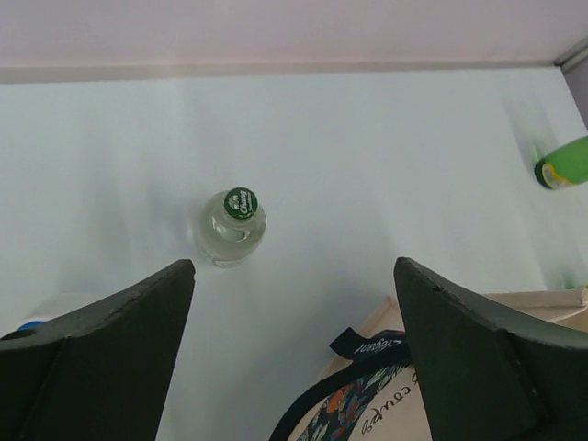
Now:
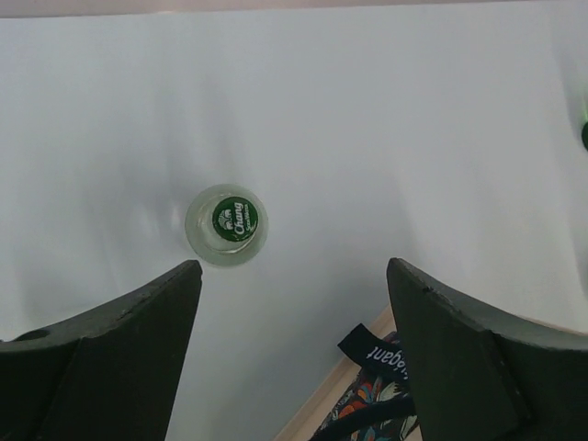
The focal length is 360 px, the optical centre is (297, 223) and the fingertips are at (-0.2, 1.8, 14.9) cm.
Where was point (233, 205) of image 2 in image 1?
[239, 192]
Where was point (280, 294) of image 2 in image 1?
[277, 298]
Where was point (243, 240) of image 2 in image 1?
[246, 218]
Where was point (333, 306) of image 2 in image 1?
[324, 310]
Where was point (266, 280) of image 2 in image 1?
[265, 285]
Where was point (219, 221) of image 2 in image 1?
[228, 203]
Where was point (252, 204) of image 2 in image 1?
[253, 193]
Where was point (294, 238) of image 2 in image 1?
[289, 250]
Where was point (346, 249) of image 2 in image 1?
[335, 262]
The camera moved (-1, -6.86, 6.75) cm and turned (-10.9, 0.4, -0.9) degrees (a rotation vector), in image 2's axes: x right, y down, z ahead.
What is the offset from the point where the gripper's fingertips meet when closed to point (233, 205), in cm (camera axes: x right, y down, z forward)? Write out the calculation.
Same point in image 1: (239, 192)
Lens distortion: small
With the camera's turn undone = (239, 192) rotated by (10.9, -0.4, 0.9) degrees = (235, 120)
Parallax in y = 120 - 205 = -85 px
Pixels from centre = 120 - 223 = -103 px
Depth = (focal length × move down - pixels from centre × move ahead) / parallax = (360 × (-6.86) - (-103) × 6.75) / (-85) = (-2469.6 - (-695.25)) / (-85) = -1774.35 / (-85) = 20.9 cm
Right of the camera = (x - centre x) × depth / focal length = (233 - 297) × 20.9 / 360 = -3.7 cm
Down from the camera = (y - centre y) × depth / focal length = (205 - 223) × 20.9 / 360 = -1.0 cm
From the fingertips = (right, down, depth) - fingertips = (-3.7, -1.0, 20.9) - (-0.2, 1.8, 14.9) = (-3.5, -2.8, 6.0) cm
Between the fingers? no
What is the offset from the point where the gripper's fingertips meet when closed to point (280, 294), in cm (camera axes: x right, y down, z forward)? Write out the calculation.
Same point in image 1: (277, 298)
Lens distortion: small
With the camera's turn undone = (277, 298) rotated by (10.9, -0.4, 0.9) degrees = (274, 228)
Parallax in y = 228 - 294 = -66 px
Pixels from centre = 228 - 223 = 5 px
Depth = (focal length × move down - pixels from centre × move ahead) / parallax = (360 × (-6.86) - 5 × 6.75) / (-66) = (-2469.6 - 33.75) / (-66) = -2503.35 / (-66) = 37.9 cm
Right of the camera = (x - centre x) × depth / focal length = (280 - 297) × 37.9 / 360 = -1.8 cm
Down from the camera = (y - centre y) × depth / focal length = (294 - 223) × 37.9 / 360 = 7.5 cm
From the fingertips = (right, down, depth) - fingertips = (-1.8, 7.5, 37.9) - (-0.2, 1.8, 14.9) = (-1.6, 5.7, 23.0) cm
Between the fingers? no
